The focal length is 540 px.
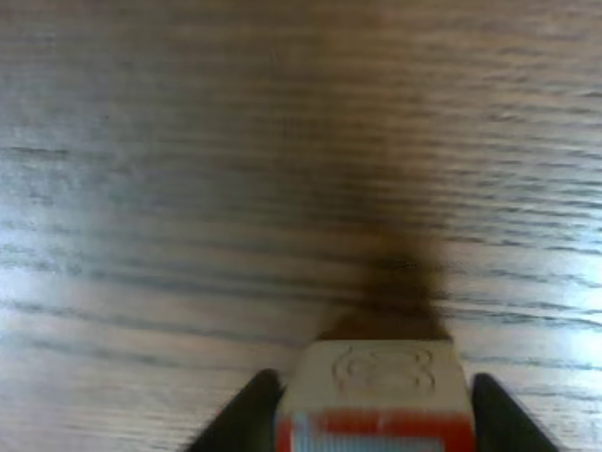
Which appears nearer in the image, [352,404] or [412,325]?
[352,404]

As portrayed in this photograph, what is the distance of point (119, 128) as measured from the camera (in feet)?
0.307

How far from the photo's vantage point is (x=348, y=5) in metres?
0.077

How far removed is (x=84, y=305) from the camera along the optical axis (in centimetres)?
11.5

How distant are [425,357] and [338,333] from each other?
2.0 centimetres

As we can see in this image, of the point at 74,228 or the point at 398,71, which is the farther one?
the point at 74,228

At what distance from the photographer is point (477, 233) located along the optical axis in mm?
92

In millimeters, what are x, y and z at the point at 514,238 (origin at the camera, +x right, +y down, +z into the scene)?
(37, 2, 91)

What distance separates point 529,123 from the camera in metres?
0.081

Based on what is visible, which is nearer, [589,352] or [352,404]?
[352,404]

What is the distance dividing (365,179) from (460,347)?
4.1cm

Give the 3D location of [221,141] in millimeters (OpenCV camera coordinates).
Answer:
(-13, -14, 92)

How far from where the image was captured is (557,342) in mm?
101

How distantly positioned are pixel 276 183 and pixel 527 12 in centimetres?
4.8

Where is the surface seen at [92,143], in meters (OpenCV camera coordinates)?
(-0.035, -0.014, 0.096)

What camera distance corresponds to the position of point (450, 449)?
0.236ft

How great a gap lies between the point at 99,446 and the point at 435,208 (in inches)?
3.98

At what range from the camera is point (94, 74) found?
0.294ft

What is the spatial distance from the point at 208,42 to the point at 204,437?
0.056 metres

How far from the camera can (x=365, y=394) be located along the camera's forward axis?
0.079 meters

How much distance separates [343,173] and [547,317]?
0.048 meters
